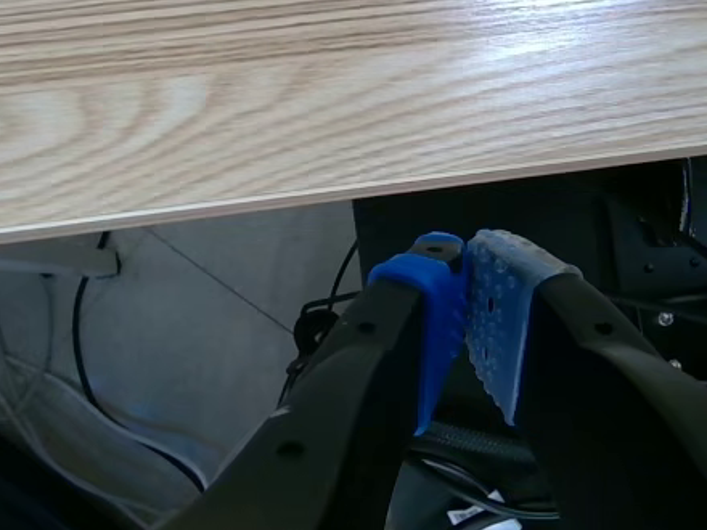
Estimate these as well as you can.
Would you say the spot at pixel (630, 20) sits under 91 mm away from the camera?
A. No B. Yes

A

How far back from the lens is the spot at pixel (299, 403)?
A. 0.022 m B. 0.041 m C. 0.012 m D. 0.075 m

D

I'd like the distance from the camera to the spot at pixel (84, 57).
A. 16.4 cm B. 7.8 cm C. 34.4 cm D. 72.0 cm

A

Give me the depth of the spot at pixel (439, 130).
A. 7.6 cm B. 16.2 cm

B

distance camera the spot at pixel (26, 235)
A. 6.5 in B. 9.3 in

A

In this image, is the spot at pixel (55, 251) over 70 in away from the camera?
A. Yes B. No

B

